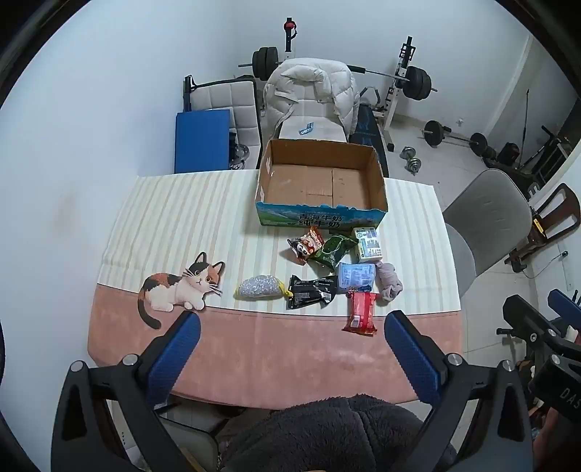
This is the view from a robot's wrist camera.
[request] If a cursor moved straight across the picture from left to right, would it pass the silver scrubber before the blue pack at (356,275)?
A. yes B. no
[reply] A. yes
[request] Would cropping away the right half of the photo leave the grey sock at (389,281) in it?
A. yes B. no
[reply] B. no
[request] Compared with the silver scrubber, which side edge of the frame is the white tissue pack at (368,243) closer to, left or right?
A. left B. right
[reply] B. right
